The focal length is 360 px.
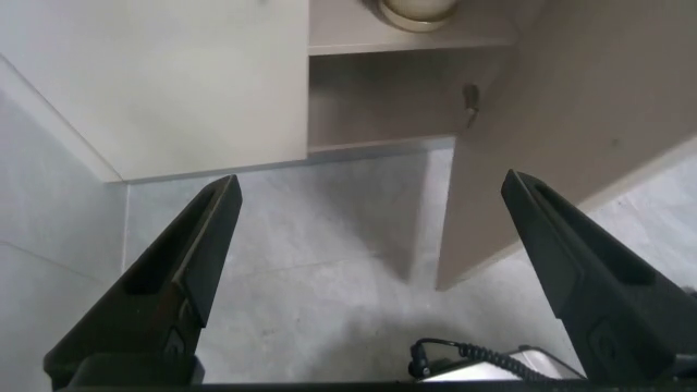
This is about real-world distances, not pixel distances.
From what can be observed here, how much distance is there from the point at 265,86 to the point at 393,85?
41.2 cm

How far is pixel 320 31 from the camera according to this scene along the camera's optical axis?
0.57 m

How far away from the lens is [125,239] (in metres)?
0.77

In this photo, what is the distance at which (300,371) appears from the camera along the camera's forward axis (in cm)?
71.4

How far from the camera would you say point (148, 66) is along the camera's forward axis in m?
0.51

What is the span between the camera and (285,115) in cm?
67.6

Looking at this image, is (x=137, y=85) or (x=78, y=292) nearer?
(x=137, y=85)

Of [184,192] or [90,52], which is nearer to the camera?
[90,52]

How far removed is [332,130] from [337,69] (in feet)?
0.62

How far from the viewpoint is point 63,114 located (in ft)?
1.78

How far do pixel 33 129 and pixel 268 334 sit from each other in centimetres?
53.6

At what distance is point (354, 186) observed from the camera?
92.7cm

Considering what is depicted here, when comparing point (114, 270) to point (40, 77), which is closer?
point (40, 77)

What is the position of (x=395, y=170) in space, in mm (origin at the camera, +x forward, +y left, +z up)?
(968, -131, 76)

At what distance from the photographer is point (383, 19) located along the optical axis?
619mm

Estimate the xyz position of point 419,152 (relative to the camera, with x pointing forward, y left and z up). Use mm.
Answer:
(1006, -203, 128)

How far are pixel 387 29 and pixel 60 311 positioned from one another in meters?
0.70

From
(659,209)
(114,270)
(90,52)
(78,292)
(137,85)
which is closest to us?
(90,52)

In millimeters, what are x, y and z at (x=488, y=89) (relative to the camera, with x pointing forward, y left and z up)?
(740, -293, 226)

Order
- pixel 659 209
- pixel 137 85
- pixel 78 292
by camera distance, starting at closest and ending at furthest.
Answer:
pixel 137 85 < pixel 78 292 < pixel 659 209

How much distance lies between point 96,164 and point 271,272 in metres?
0.40

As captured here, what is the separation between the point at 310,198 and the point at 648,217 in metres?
0.98

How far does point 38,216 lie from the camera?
1.741 feet
